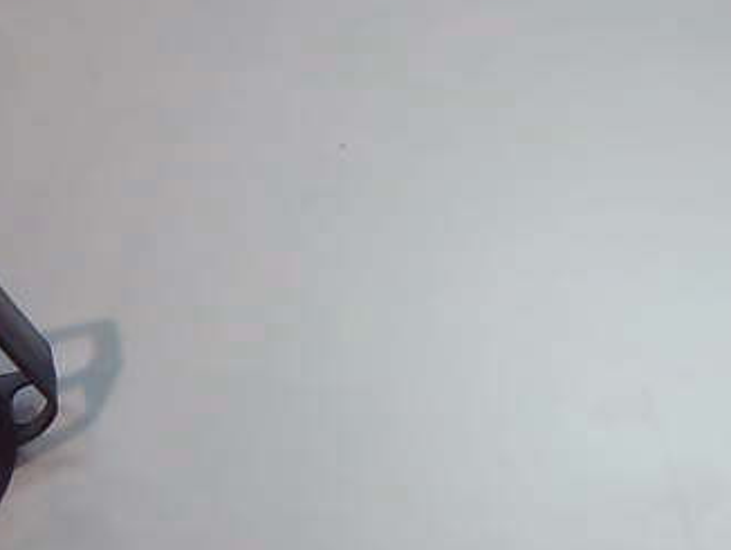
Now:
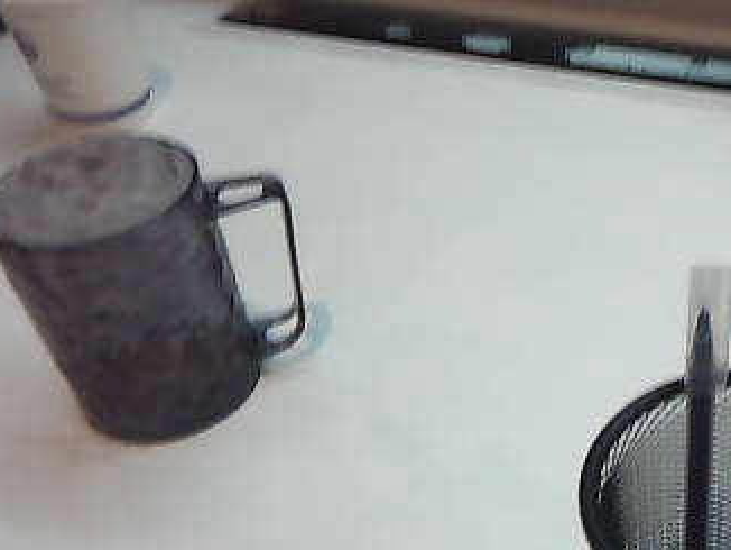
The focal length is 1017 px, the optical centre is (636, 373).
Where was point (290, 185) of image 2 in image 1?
[84, 79]
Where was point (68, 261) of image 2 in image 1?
out of view
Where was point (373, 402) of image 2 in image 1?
[173, 523]
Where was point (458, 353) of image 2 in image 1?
[306, 425]
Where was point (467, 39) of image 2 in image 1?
out of view
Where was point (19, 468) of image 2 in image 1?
out of view
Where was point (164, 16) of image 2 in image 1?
out of view
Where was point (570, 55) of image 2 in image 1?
out of view
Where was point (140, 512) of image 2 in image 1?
out of view
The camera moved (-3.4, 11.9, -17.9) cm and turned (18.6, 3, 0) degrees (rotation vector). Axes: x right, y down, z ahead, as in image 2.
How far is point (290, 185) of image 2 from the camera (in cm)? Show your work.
Same point in image 1: (84, 79)
Lens distortion: small
Without the rotation = (84, 79) rotated by (-18.6, -3, 0) degrees = (36, 414)
Shift in x = 36 - 290 = -254 px
Pixels from centre = 36 - 636 = -600 px
Depth = (focal length * move right - pixels from centre * move ahead) / shift = (1017 * (-3.4) - (-600) * (-17.9)) / (-254) = (-3457.8 - 10740) / (-254) = -14197.8 / (-254) = 55.9 cm
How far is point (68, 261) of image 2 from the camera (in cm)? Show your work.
Same point in image 1: out of view, so can't triangulate
Depth: about 35.5 cm
